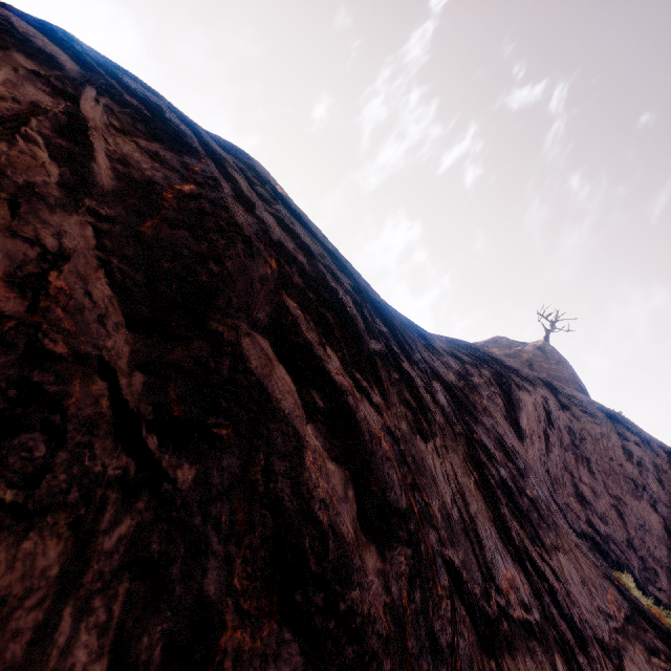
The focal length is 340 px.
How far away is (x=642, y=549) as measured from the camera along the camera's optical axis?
357 inches

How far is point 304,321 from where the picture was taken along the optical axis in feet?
4.68

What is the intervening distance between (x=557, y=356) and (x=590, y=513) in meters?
16.7

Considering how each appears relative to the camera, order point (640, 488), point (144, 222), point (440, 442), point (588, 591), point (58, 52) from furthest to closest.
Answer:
point (640, 488)
point (588, 591)
point (440, 442)
point (58, 52)
point (144, 222)

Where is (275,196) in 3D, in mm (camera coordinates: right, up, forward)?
(-403, 929, 2244)

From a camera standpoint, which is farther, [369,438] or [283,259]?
[283,259]

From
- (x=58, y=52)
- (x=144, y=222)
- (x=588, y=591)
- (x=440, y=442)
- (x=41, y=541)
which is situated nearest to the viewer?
(x=41, y=541)

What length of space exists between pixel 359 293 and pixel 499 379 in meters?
6.44

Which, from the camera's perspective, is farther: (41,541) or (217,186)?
(217,186)

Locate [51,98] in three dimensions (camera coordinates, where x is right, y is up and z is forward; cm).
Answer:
(-82, 69, 97)

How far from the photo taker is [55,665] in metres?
0.46

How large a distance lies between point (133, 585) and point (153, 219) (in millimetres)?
925

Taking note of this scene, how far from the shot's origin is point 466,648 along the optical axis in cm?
116

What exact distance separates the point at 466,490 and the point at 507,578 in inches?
19.8

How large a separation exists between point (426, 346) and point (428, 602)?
13.3 feet

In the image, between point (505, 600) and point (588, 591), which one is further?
point (588, 591)

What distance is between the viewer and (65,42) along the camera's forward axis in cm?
123

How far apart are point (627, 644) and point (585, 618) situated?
0.78 metres

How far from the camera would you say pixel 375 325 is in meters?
2.46

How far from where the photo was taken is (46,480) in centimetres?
55

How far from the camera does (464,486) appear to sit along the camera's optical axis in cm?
224

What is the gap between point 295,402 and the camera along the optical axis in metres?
1.08

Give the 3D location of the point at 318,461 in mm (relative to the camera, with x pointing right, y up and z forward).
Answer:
(-52, -382, 1014)
